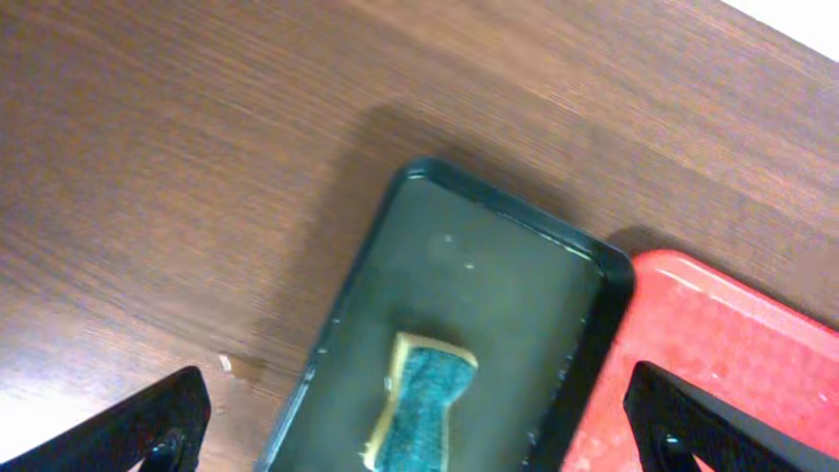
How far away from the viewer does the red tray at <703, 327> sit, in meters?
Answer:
0.345
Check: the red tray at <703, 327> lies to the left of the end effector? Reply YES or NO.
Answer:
NO
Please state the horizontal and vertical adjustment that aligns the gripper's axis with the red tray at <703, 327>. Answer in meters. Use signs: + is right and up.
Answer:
(0.231, -0.146)
